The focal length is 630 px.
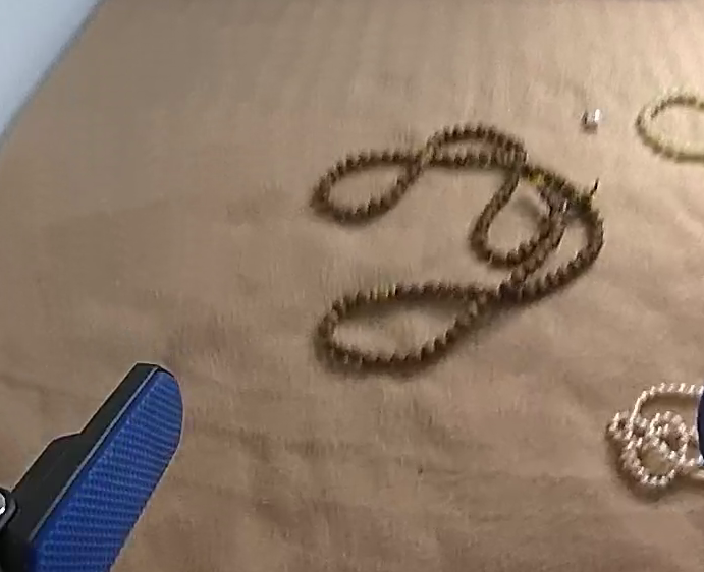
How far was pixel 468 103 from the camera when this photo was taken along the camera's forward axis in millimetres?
354

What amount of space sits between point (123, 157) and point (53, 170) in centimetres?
5.1

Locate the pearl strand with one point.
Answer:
[653,438]

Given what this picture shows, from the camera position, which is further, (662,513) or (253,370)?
(253,370)

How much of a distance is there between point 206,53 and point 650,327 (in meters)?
0.334

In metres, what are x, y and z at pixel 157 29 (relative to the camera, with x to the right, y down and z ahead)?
(-0.154, -0.190, 0.435)

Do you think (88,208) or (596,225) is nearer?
(596,225)

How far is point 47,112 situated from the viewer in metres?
0.395

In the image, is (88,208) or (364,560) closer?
(364,560)

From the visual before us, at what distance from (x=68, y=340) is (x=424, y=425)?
180 millimetres

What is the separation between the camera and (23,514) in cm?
7.6

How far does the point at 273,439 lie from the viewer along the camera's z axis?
26.1 centimetres

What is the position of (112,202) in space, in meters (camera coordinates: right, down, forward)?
(-0.139, -0.045, 0.342)

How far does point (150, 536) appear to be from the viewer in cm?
24.2

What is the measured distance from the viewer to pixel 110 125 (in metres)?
0.378

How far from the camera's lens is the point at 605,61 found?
0.364m

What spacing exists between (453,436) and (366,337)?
0.060m

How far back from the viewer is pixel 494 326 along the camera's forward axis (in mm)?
275
